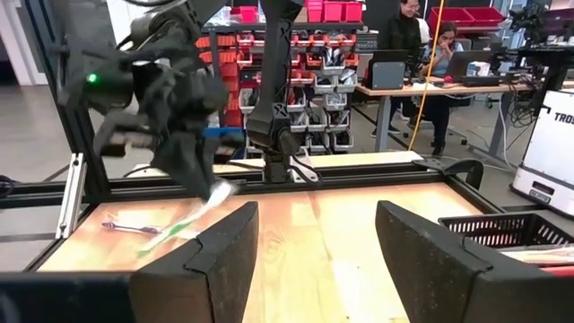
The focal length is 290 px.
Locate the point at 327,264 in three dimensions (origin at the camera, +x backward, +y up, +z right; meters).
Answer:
(-0.416, -0.146, 0.057)

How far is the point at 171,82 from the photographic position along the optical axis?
343 millimetres

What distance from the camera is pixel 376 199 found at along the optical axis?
22.50 inches

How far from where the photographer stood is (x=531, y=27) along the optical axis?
1.863 m

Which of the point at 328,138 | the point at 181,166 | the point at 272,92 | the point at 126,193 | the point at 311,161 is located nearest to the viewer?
the point at 181,166

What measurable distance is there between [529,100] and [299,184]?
100.10 inches

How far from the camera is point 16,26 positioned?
180.49 inches

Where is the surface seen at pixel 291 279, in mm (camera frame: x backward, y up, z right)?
(-391, -158, 5)

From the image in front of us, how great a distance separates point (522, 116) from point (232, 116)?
2.451 m

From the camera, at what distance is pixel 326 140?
230.4 centimetres

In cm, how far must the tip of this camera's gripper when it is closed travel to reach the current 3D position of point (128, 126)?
24.9

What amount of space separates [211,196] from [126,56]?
0.191 m

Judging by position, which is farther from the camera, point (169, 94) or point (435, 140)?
point (435, 140)

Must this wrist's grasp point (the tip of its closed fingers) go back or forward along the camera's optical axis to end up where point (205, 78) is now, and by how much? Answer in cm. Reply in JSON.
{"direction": "forward", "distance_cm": 21.8}

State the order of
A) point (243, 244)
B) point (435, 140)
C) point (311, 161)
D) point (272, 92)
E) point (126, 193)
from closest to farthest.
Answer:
point (243, 244), point (272, 92), point (126, 193), point (311, 161), point (435, 140)

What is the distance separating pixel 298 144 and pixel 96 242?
1.280 ft

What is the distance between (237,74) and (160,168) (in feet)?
7.035

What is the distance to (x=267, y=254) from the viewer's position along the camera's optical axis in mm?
437

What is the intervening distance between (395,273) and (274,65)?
0.487 meters

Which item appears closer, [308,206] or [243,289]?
[243,289]

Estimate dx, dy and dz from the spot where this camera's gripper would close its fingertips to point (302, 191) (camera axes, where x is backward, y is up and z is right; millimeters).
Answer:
(-499, -42, 20)

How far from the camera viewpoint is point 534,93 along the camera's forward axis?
2.122 metres

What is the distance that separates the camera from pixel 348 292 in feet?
1.211

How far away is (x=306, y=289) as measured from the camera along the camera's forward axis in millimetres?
375

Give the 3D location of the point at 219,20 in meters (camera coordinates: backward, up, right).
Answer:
(-2.357, 1.164, -0.564)

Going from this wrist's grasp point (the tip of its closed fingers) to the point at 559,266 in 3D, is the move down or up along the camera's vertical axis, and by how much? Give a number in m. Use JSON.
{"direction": "down", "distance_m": 0.102}

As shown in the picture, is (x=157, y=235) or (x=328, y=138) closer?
(x=157, y=235)
